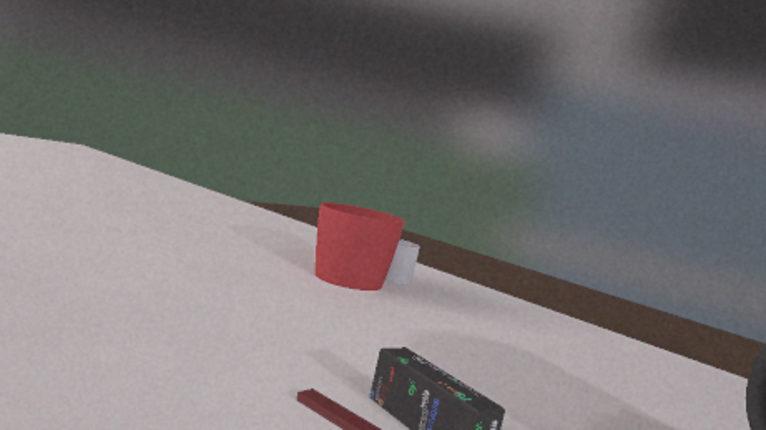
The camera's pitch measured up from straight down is 84 degrees.
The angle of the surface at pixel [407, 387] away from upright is 0 degrees.
